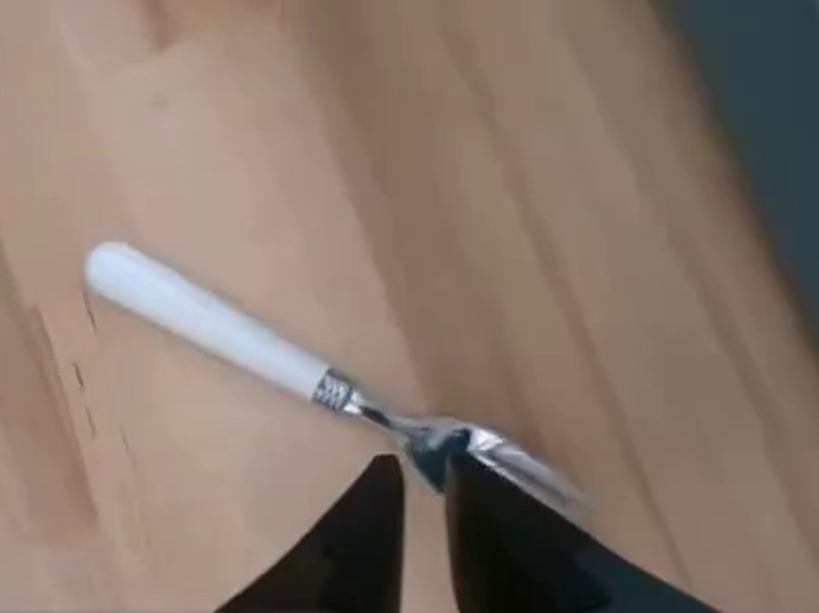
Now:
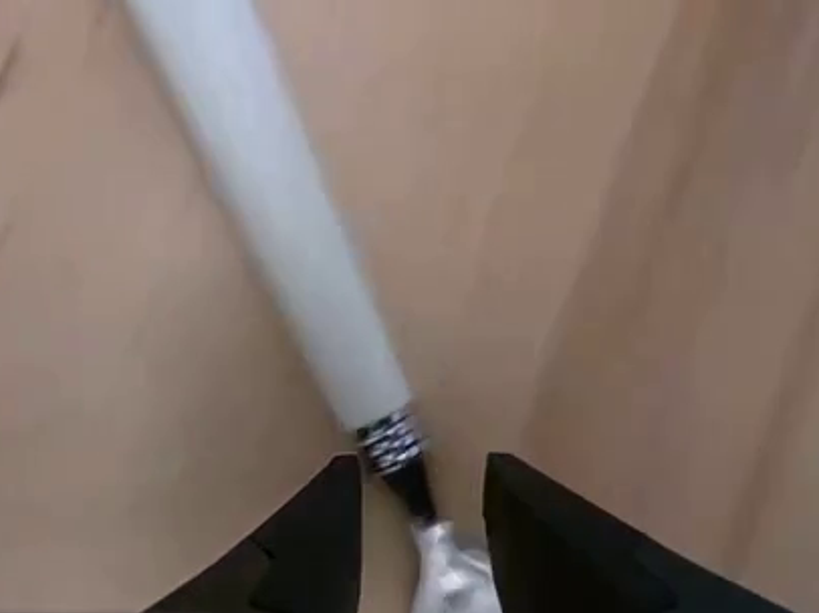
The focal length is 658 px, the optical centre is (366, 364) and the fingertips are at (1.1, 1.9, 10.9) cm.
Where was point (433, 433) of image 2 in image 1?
[358, 379]
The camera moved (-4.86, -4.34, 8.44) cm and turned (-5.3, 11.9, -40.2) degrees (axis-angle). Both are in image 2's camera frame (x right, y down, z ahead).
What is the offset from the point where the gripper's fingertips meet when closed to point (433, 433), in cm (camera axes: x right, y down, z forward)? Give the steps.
Same point in image 1: (358, 379)
Lens distortion: small
Corrected for the turn = (358, 379) rotated by (5.3, -11.9, 40.2) degrees = (243, 266)
Disparity in x = 243 − 433 = -190 px
Pixels from centre = 243 − 366 = -123 px
Depth = (focal length × move right − pixels from centre × move ahead) ÷ disparity = (658 × (-4.86) − (-123) × 8.44) ÷ (-190) = (-3197.88 − (-1038.12)) ÷ (-190) = -2159.76 ÷ (-190) = 11.4 cm
Right of the camera = (x − centre x) × depth ÷ focal length = (433 − 366) × 11.4 ÷ 658 = 1.2 cm
Down from the camera = (y − centre y) × depth ÷ focal length = (433 − 364) × 11.4 ÷ 658 = 1.2 cm
From the fingertips = (right, down, depth) − fingertips = (1.2, 1.2, 11.4) − (1.1, 1.9, 10.9) = (0.1, -0.7, 0.5) cm
Would closing now pinch that exact spot? maybe
